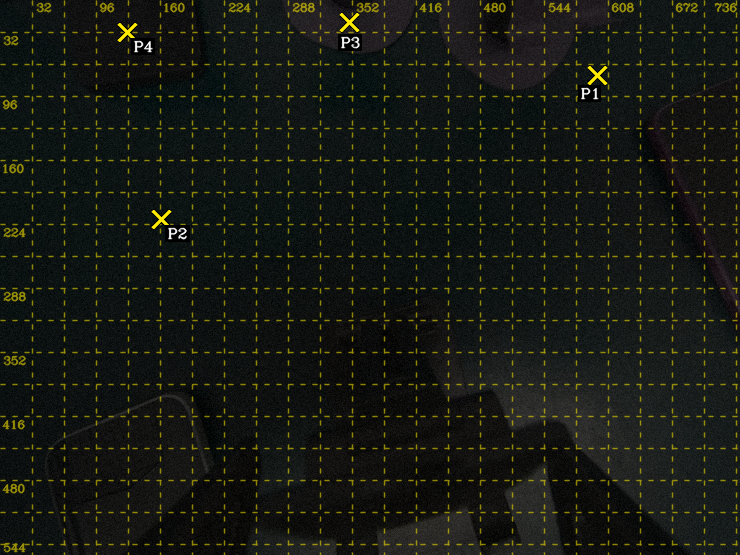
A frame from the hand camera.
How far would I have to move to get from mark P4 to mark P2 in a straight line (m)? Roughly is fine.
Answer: 0.10 m.
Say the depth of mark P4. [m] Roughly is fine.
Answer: 0.21 m.
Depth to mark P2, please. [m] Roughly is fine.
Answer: 0.21 m.
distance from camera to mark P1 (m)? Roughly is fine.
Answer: 0.20 m.
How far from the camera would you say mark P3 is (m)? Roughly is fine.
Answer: 0.21 m.
